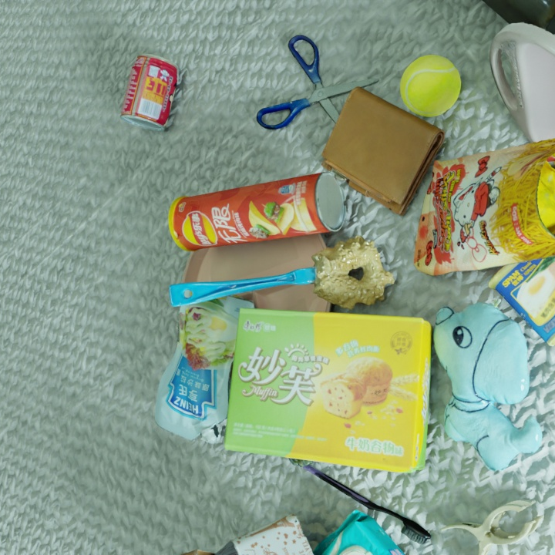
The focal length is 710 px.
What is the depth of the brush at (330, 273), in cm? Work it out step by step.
Edge pixels: (172, 306), (378, 252)
Actual size across the line of sight ~ 24.1 cm
Size in the image = sqrt((378 - 172)**2 + (306 - 252)**2) = 213 px
Depth = focal length * actual size / size in the image = 710 * 24.1 / 213 = 80.3 cm
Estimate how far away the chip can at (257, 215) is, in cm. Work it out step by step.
Edge pixels: (168, 223), (344, 200)
Actual size across the line of sight ~ 21.2 cm
Size in the image = sqrt((344 - 168)**2 + (223 - 200)**2) = 177 px
Depth = focal length * actual size / size in the image = 710 * 21.2 / 177 = 85.0 cm
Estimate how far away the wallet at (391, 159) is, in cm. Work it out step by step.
Edge pixels: (334, 126), (425, 174)
Actual size across the line of sight ~ 12.0 cm
Size in the image = sqrt((425 - 334)**2 + (174 - 126)**2) = 103 px
Depth = focal length * actual size / size in the image = 710 * 12.0 / 103 = 82.7 cm
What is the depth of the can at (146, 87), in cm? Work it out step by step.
Edge pixels: (159, 56), (141, 127)
Actual size across the line of sight ~ 10.3 cm
Size in the image = sqrt((159 - 141)**2 + (127 - 56)**2) = 73 px
Depth = focal length * actual size / size in the image = 710 * 10.3 / 73 = 100.2 cm
